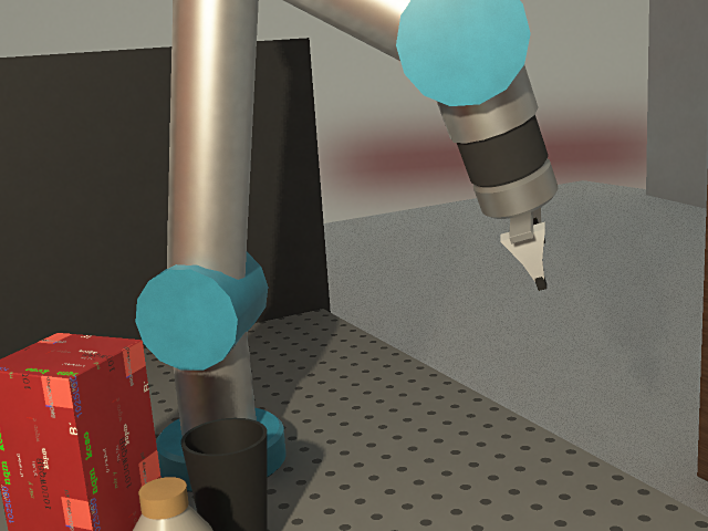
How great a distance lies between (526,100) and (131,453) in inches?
15.17

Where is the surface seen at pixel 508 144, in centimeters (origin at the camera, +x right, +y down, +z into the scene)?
(11.8, -9.3, 64.7)

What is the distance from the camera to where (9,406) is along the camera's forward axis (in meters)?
0.520

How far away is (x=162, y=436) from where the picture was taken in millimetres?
808

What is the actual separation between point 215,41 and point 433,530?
43.7cm

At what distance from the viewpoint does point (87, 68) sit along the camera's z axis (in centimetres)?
107.9

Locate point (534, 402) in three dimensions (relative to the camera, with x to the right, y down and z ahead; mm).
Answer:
(559, 423, 2610)

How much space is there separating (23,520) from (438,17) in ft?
1.454

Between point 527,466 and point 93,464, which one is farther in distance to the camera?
point 527,466

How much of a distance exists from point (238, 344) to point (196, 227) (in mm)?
119

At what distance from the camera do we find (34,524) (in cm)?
53.9

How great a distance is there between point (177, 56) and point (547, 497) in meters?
0.488

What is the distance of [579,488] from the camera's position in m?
0.734

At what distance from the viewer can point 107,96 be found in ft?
3.600

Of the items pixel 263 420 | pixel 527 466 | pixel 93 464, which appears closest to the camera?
pixel 93 464

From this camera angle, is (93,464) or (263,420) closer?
(93,464)

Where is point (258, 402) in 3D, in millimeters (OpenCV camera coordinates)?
(-110, 157, 964)

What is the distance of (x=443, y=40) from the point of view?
60.2 cm

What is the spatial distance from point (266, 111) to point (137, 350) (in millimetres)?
704

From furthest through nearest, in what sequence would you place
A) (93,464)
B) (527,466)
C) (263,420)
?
(263,420), (527,466), (93,464)

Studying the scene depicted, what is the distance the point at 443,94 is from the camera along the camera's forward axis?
24.07 inches

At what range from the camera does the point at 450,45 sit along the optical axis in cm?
60.2
